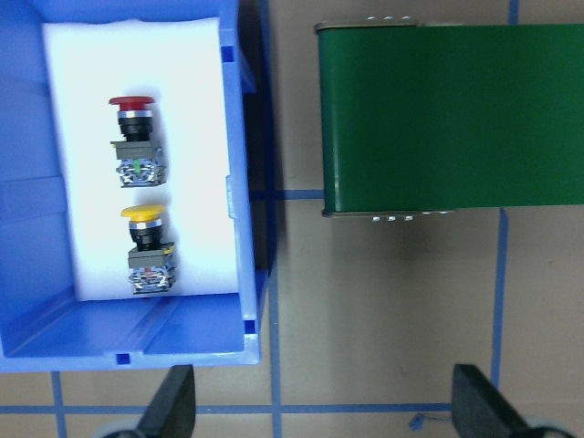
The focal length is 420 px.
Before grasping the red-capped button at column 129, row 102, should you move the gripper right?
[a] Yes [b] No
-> b
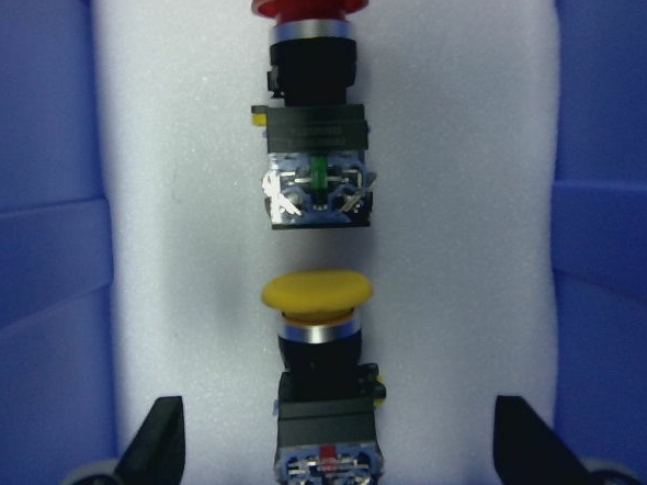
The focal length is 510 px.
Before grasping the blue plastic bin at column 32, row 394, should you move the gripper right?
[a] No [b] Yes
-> a
